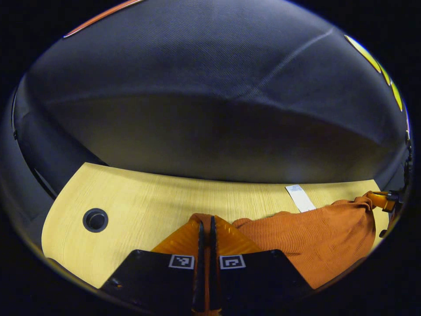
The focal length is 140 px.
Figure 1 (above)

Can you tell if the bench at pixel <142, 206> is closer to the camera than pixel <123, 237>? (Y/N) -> N
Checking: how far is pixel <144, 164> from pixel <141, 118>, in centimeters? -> 13.2 cm
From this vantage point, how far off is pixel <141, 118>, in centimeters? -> 15.5 cm
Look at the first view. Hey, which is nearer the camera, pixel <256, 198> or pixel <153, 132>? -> pixel <153, 132>
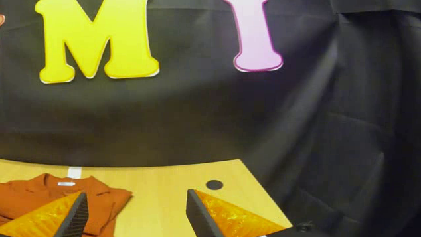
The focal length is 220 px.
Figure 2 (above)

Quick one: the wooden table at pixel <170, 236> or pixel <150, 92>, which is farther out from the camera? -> pixel <150, 92>
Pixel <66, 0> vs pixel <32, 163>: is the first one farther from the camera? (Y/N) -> N
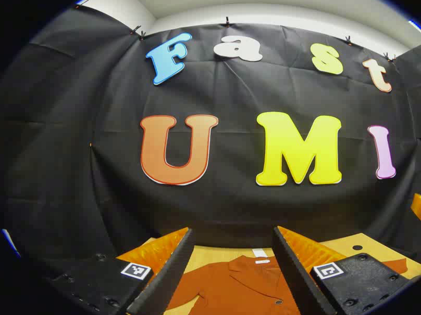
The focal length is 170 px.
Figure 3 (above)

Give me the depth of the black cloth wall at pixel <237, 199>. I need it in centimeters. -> 45.7 cm
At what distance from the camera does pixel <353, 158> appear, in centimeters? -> 40.6 cm
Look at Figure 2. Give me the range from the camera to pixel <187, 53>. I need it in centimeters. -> 57.8 cm
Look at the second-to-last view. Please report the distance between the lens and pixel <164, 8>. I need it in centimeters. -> 52.5 cm
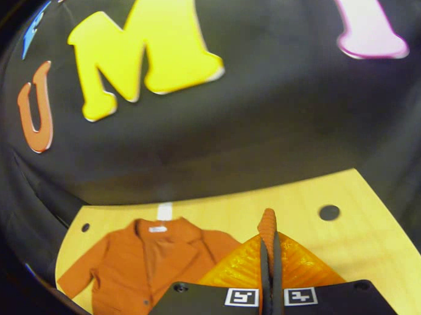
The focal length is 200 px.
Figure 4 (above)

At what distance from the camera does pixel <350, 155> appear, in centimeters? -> 42.0 cm
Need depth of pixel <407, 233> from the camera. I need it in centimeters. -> 44.8 cm
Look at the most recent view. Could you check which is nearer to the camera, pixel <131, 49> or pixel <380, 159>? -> pixel <131, 49>
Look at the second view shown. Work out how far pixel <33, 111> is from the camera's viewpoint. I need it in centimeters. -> 48.5 cm
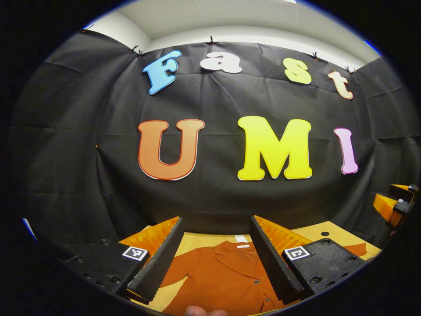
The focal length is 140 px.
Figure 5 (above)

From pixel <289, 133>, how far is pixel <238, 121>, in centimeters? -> 19.1 cm
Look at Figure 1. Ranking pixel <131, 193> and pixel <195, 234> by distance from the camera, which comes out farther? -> pixel <131, 193>
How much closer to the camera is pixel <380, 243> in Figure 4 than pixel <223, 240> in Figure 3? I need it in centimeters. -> 21.2 cm
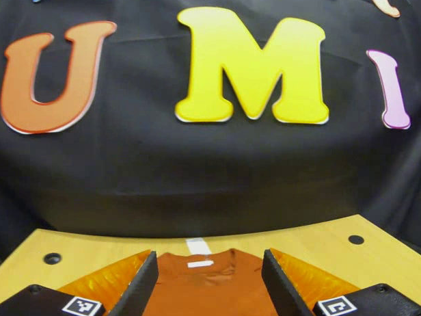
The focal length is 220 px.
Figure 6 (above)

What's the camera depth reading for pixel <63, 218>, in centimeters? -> 48.3 cm
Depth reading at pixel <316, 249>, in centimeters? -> 48.5 cm
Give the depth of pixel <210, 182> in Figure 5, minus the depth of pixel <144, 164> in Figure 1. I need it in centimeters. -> 20.5 cm
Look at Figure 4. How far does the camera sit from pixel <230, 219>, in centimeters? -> 48.2 cm
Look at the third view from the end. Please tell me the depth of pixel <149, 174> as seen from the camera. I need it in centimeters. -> 51.5 cm
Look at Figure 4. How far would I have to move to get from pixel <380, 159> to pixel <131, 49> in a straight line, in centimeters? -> 71.6 cm
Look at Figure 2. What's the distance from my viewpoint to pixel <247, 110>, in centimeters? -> 71.8 cm
